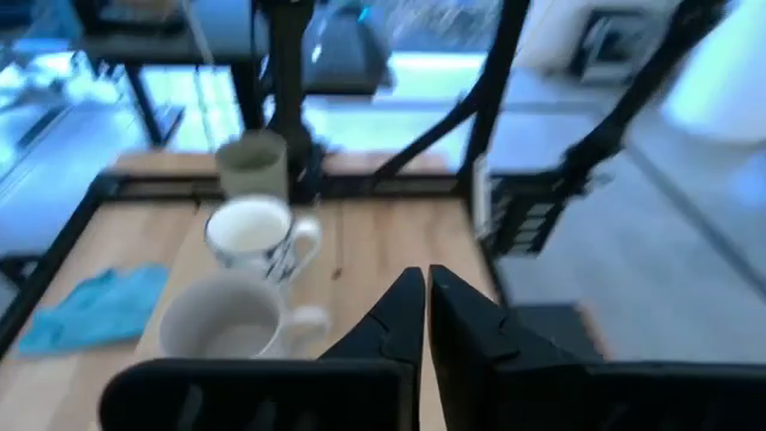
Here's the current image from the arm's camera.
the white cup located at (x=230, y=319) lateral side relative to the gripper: left
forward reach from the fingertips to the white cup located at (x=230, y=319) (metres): 0.232
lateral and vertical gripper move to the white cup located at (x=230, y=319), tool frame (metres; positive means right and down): [-0.168, 0.170]
